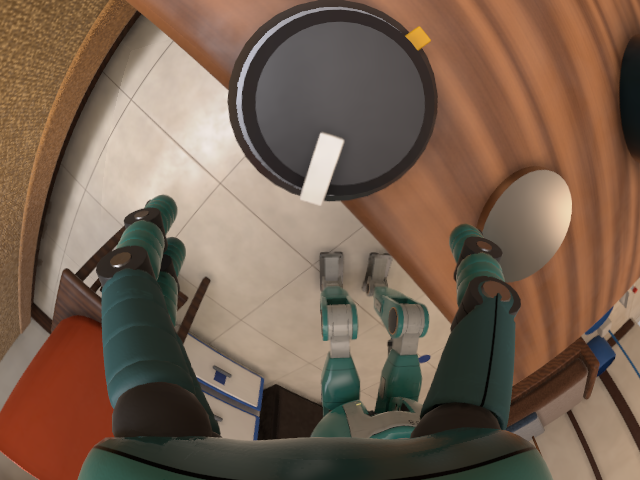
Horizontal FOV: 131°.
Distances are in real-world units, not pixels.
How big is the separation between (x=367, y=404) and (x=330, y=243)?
56.79 inches

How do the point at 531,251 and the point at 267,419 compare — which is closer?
the point at 531,251

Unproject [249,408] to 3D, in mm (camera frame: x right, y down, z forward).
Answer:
(-389, 929, 1317)

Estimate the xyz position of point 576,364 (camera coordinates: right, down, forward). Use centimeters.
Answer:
(203.7, 98.9, 139.4)

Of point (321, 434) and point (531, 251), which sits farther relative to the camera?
point (321, 434)

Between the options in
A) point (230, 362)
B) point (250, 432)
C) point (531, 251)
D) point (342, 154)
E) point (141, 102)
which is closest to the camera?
point (342, 154)

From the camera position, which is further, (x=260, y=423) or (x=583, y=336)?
(x=583, y=336)

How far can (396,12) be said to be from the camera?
0.126m

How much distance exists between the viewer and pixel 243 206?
1026mm

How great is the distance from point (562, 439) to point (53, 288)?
4.780 m

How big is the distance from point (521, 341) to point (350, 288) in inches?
37.70

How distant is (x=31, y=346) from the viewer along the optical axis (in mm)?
1159

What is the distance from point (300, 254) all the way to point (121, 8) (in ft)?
3.501

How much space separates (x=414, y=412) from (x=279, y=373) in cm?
120.6

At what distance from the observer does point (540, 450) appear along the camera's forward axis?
1.739 m

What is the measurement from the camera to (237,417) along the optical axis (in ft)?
3.887

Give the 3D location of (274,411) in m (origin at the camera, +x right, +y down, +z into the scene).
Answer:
(-0.274, 1.033, 1.453)

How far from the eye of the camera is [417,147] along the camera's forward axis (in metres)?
0.113

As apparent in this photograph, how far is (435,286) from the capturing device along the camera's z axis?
9.13 inches

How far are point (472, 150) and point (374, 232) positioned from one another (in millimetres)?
96

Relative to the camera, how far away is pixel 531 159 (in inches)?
6.75

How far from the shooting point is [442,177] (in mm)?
181

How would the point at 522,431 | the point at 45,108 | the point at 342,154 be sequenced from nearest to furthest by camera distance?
the point at 342,154, the point at 45,108, the point at 522,431
